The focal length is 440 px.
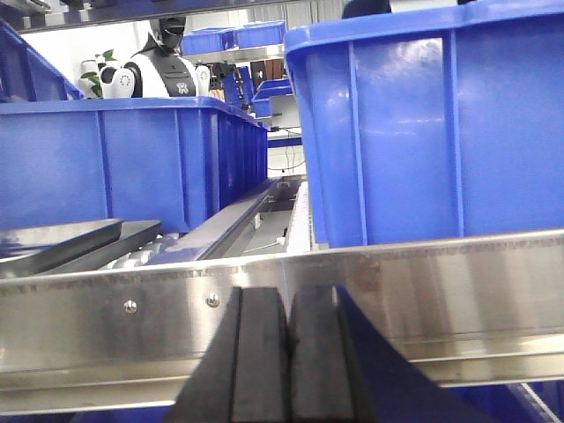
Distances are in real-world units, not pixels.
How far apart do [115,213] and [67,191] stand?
0.222 feet

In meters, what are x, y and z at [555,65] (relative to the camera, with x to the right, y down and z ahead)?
(0.175, -0.084, 0.280)

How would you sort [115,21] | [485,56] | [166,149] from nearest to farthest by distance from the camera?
[485,56]
[166,149]
[115,21]

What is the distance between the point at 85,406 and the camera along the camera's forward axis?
0.305 m

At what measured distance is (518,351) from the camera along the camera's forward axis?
291mm

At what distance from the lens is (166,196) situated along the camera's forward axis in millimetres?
551

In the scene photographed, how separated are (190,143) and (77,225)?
16.2 cm

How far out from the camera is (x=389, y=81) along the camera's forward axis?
0.293 m

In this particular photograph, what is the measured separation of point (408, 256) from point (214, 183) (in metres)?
0.346

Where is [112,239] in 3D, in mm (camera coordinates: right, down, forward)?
(-172, 43, 445)

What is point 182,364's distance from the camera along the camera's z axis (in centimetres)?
30.1

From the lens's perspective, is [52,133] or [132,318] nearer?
[132,318]

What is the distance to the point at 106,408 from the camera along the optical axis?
30.3 cm

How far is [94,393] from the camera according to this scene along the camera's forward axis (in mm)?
308

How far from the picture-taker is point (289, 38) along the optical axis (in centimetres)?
28.8

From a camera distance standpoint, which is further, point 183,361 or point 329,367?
point 183,361

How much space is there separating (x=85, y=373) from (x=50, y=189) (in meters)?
0.329

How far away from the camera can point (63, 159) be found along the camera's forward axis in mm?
553

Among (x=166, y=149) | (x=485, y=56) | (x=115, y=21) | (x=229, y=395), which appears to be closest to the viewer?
(x=229, y=395)

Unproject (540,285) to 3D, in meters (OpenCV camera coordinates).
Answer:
(0.166, 0.057, 0.282)

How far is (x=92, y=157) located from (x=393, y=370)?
1.781 ft

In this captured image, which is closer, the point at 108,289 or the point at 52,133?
the point at 108,289
